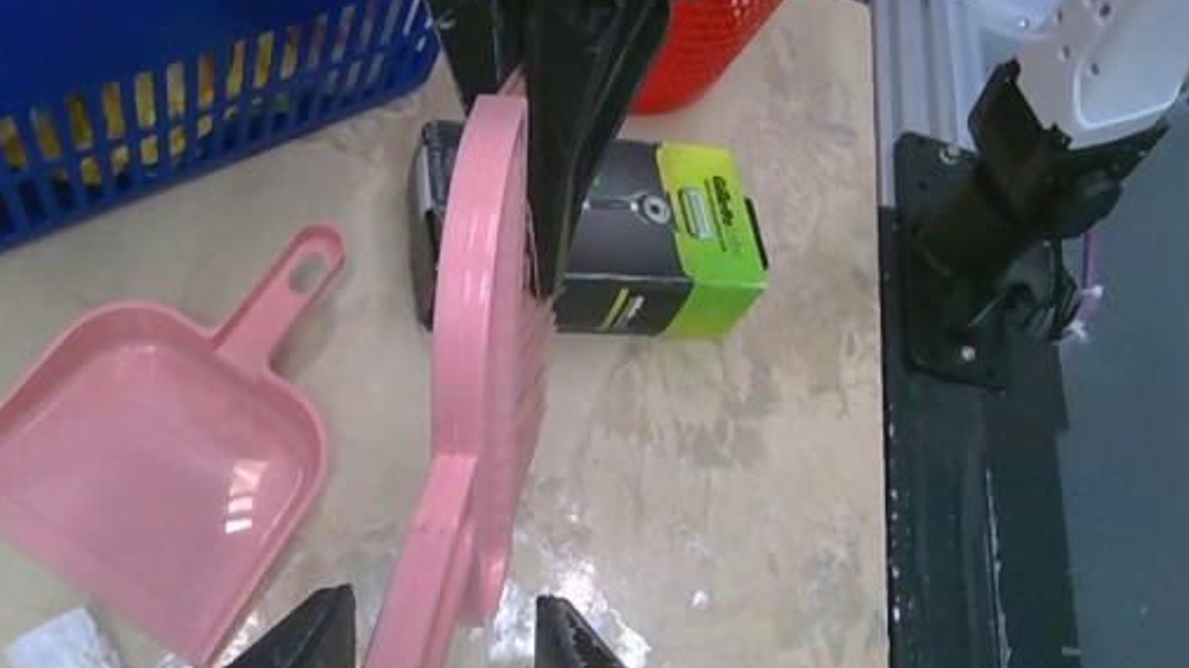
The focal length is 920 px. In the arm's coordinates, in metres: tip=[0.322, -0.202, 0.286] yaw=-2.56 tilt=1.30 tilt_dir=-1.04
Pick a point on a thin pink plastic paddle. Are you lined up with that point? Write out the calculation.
Thin pink plastic paddle: at (490, 339)
Where the gripper would land, going straight down: (442, 617)
Error right in the image ≈ 0.008 m
Error up in the image ≈ 0.056 m
Image right, in the arm's axes = (cos(yaw), sin(yaw)) = (cos(-2.56), sin(-2.56)) = (-0.836, -0.549)
Image up, in the arm's axes = (-sin(yaw), cos(yaw)) = (0.549, -0.836)
Move = error right * image right + error up * image up = 0.008 * (-0.836, -0.549) + 0.056 * (0.549, -0.836) = (0.024, -0.051) m
New position = tip + move = (0.322, -0.202) + (0.024, -0.051) = (0.346, -0.253) m
Length of the move = sqrt(0.024^2 + (-0.051)^2) = 0.056 m
Lined up (within 0.02 m)? 0.056 >= 0.02, so no
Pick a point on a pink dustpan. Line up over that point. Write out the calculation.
Pink dustpan: at (151, 464)
Where the gripper would land, going straight down: (442, 617)
Error right in the image ≈ -0.102 m
Error up in the image ≈ 0.146 m
Image right, in the arm's axes = (cos(yaw), sin(yaw)) = (cos(-2.56), sin(-2.56)) = (-0.836, -0.549)
Image up, in the arm's axes = (-sin(yaw), cos(yaw)) = (0.549, -0.836)
Move = error right * image right + error up * image up = -0.102 * (-0.836, -0.549) + 0.146 * (0.549, -0.836) = (0.165, -0.066) m
New position = tip + move = (0.322, -0.202) + (0.165, -0.066) = (0.487, -0.268) m
Length of the move = sqrt(0.165^2 + (-0.066)^2) = 0.178 m
Lined up before the move (within 0.02 m)? 0.178 >= 0.02, so no
